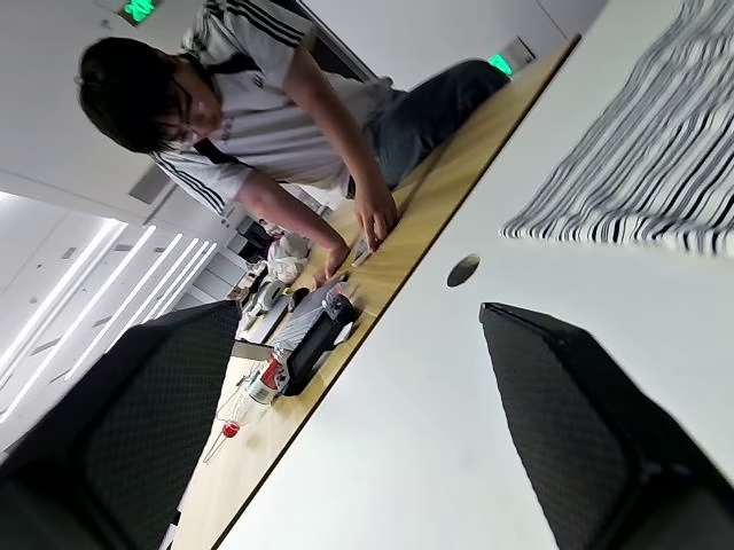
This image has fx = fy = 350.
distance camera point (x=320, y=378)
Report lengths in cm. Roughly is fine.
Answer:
From the viewpoint of this photo, point (x=320, y=378) is 57 centimetres away.
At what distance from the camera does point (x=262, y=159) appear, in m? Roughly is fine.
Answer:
The distance from the camera to point (x=262, y=159) is 0.95 metres.
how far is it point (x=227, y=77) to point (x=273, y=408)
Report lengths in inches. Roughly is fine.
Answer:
Straight-line distance, point (x=227, y=77) to point (x=273, y=408): 30 inches.
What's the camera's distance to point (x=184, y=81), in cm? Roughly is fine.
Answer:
Looking through the camera, point (x=184, y=81) is about 74 centimetres away.
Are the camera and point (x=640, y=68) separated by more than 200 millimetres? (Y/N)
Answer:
Y
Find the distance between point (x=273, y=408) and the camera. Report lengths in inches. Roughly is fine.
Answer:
In this image, the depth of point (x=273, y=408) is roughly 27 inches.
